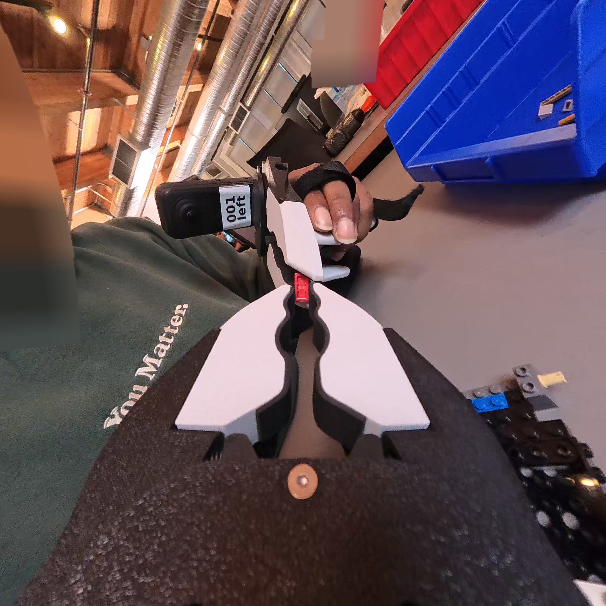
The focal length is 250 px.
> How far does pixel [310, 158] lie from the point of view of this shot?
1151 mm.
> What distance is pixel [211, 45] from the camera at?
4200 mm.
> distance camera pixel [91, 463]
182 mm.
> I want to know how far pixel [108, 95] is from pixel [372, 292].
4479 mm.
> Is pixel [372, 292] at less than 100 mm from the camera? Yes or no?
No.
> Is pixel [131, 206] at less than 3000 mm from the camera? Yes or no?
No.
> What's the distance from my viewpoint to pixel [50, 373]?
200 mm.
